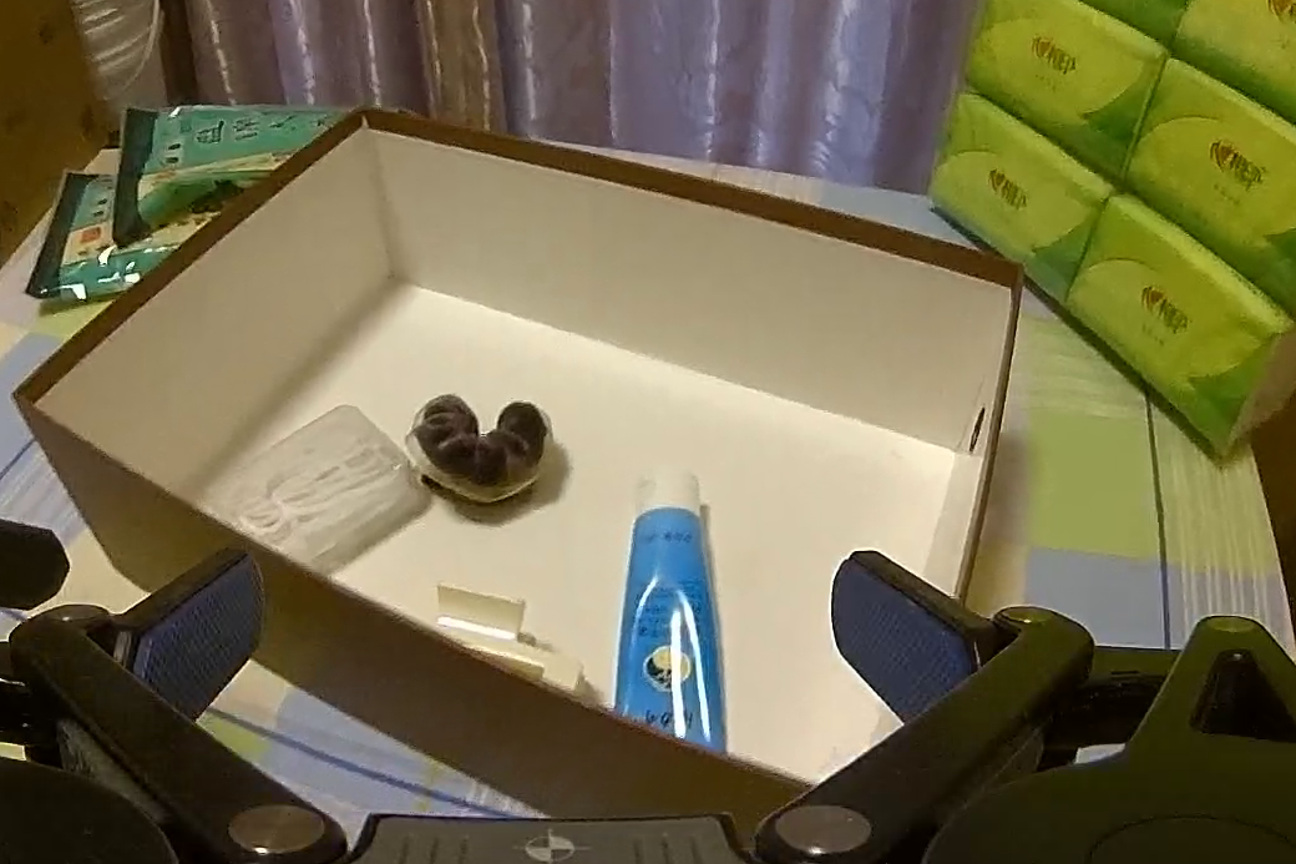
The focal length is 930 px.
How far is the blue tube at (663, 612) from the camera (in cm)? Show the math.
True size ≈ 3.7 cm
Endpoints: (622, 615), (714, 610)
Apparent size = √((714 − 622)² + (615 − 610)²) = 92 px
Depth = focal length × true size / apparent size = 930 × 3.7 / 92 = 37.4 cm
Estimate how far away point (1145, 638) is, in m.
0.338
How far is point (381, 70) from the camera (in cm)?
154.9
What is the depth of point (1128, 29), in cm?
40.9
